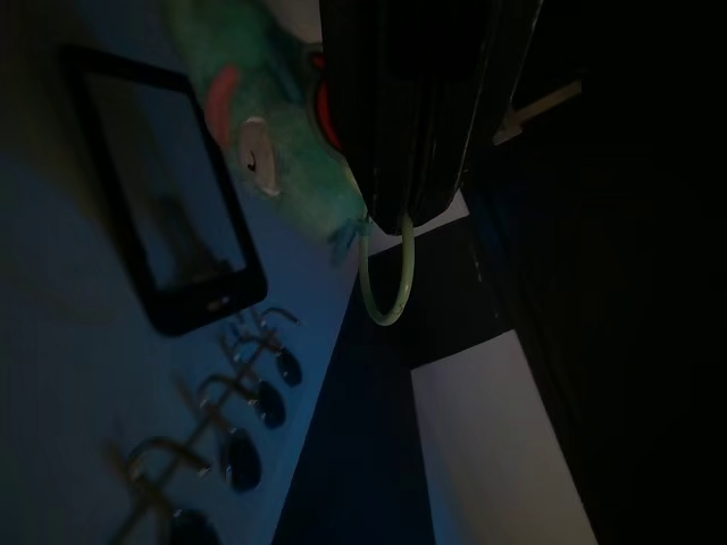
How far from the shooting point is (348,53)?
66 mm

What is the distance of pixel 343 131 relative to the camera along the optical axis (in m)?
0.08

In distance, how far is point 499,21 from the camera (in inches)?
2.38

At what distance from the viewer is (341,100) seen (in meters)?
0.07

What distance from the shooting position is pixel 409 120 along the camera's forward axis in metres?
0.07

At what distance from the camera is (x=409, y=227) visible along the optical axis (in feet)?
0.33

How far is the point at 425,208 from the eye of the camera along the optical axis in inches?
3.65

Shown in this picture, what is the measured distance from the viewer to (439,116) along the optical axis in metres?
0.07
